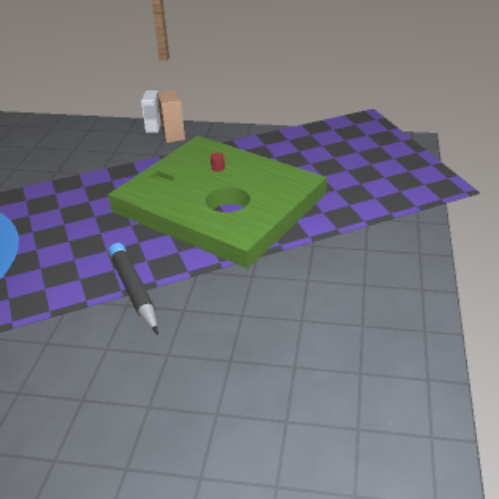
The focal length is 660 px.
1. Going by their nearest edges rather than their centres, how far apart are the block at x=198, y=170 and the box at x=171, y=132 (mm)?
approx. 41 mm
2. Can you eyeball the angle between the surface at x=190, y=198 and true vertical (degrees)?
approx. 90°
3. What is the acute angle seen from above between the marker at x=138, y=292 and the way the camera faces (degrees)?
approx. 23°
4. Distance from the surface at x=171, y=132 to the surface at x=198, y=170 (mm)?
approx. 131 mm
